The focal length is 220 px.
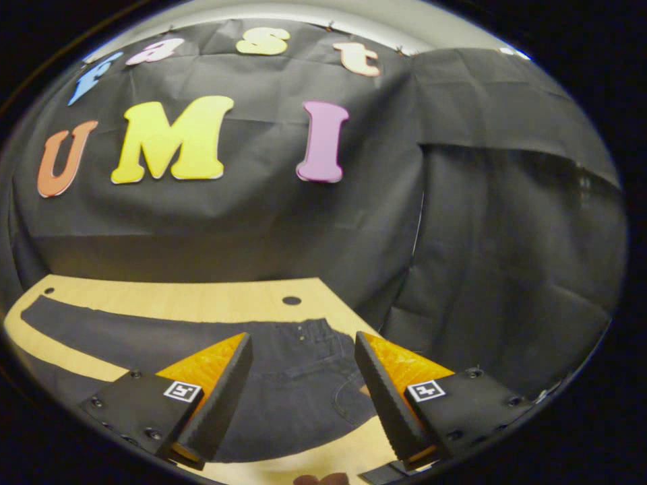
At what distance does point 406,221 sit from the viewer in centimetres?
82.3

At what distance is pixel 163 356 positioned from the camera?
249 millimetres

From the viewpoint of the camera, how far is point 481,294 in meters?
0.654

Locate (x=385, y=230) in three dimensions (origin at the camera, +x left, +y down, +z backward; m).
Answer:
(-0.241, -0.055, -0.806)

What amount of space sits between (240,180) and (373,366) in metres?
0.596

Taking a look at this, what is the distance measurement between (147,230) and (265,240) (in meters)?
0.377

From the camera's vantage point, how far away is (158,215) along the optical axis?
1.547ft

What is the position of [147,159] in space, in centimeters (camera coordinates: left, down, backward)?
(49.0, -27.8, -41.3)

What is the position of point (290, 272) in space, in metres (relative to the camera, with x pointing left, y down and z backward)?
(0.115, 0.118, -0.733)

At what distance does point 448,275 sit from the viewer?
2.496 ft

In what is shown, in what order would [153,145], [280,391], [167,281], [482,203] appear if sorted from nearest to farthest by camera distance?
[280,391]
[153,145]
[167,281]
[482,203]

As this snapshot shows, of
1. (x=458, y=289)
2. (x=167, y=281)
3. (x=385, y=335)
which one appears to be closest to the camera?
(x=167, y=281)

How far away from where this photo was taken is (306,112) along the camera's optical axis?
0.576m

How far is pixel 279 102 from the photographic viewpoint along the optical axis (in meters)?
0.550

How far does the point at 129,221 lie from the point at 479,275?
121.0 centimetres

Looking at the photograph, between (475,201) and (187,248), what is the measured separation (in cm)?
101.1

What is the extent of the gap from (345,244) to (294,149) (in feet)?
1.362

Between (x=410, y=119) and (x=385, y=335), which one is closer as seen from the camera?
(x=410, y=119)

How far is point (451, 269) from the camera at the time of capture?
0.753m

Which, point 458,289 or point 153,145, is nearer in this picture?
point 153,145

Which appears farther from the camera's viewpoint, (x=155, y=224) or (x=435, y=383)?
(x=155, y=224)

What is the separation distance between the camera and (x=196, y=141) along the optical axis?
1.541ft

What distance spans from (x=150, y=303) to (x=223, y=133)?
1.943ft
